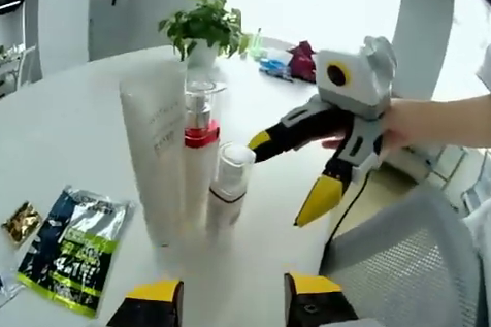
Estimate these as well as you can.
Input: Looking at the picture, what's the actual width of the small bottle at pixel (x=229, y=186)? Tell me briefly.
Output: Close to 0.031 m.
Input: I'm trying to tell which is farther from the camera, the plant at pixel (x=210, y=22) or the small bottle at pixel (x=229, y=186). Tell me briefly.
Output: Probably the plant.
